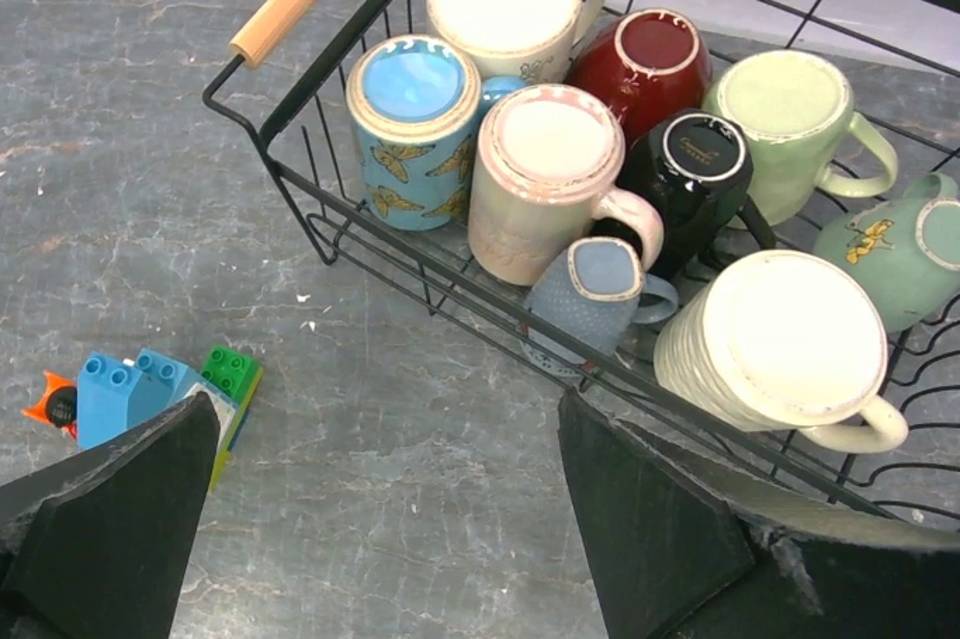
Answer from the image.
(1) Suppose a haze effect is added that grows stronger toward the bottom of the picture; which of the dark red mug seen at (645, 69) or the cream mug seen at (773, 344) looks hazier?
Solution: The cream mug
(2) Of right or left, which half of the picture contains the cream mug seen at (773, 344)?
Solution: Right
